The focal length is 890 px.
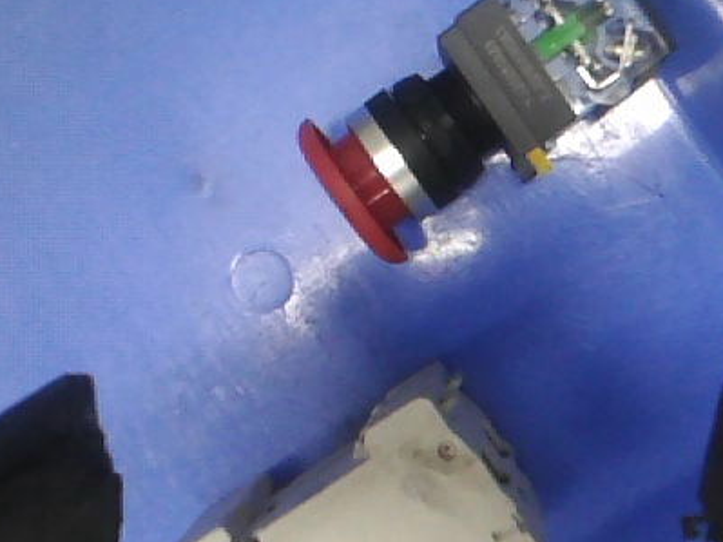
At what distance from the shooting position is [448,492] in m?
0.178

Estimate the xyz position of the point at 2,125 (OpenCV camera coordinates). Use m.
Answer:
(-0.089, -0.036, 0.229)

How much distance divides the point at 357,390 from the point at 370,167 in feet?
0.196

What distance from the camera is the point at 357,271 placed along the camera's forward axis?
21.3 centimetres

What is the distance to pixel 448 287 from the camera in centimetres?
21.0

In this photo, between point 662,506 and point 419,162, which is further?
point 662,506

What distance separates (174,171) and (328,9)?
5.4 cm

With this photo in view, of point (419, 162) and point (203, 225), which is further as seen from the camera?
point (203, 225)

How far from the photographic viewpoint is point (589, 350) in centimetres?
20.7

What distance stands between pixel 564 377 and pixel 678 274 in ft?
0.117

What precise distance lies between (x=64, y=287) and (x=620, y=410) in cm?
13.9

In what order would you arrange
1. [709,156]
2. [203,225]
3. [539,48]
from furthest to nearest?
[203,225] → [709,156] → [539,48]

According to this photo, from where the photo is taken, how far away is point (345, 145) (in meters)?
0.186

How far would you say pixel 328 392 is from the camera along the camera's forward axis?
0.708 feet

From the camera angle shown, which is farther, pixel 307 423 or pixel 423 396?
pixel 307 423

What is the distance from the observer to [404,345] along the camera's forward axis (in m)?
0.212

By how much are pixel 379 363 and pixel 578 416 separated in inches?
1.92

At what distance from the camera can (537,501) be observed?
20.2 cm

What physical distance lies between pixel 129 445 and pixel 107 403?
0.038 ft

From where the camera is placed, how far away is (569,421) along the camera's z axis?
0.685 ft

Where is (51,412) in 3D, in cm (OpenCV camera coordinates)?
(-3.1, 1.4, 9.1)

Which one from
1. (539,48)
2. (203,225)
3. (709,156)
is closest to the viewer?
(539,48)

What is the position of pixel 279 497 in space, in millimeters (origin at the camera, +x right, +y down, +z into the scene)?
(-18, 51, 205)
